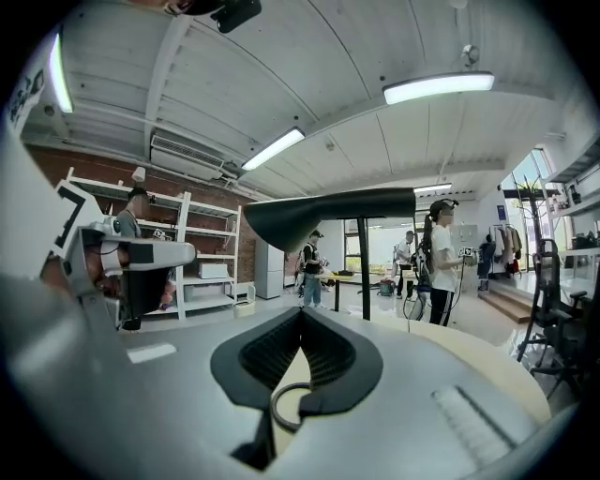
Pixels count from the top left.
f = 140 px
In this image, the depth of the spot at (423, 183) is roughly 2.41 metres.
The spot at (188, 221) has a depth from the camera of 2.09 metres.
Of the spot at (271, 196) and the spot at (226, 283), the camera is closer to the spot at (226, 283).
In this image, the depth of the spot at (362, 133) is roughly 1.56 metres.
Between the spot at (255, 134) and the spot at (408, 176), the one that comes first in depth is the spot at (255, 134).
distance from the spot at (188, 221) to the spot at (271, 196) is roughly 2.16 metres
